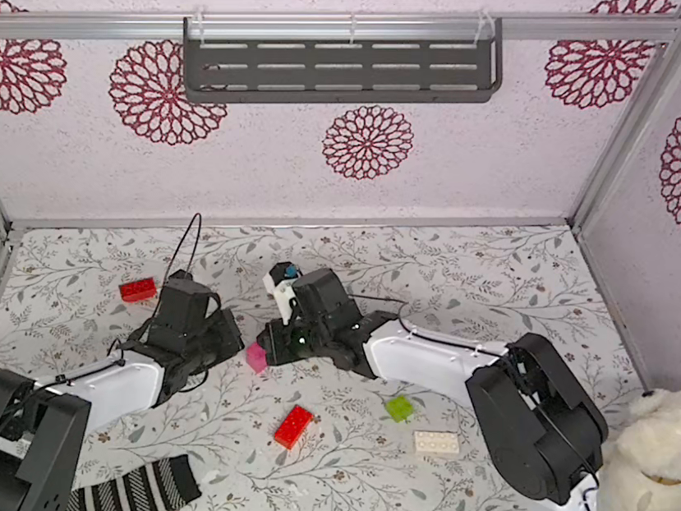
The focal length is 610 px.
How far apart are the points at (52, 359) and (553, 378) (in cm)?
78.3
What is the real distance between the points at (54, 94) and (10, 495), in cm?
77.7
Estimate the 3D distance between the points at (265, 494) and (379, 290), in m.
0.437
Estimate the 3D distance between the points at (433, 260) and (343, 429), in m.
0.409
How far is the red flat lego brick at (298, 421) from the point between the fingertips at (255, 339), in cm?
14.4
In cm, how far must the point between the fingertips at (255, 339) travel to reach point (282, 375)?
8.5
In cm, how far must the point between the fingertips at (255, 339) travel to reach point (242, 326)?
10.2
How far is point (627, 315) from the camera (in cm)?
114.3
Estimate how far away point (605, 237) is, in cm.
122.4
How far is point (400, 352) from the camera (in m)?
0.679
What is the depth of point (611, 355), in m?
1.047
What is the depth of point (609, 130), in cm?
112.1
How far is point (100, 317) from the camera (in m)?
1.095
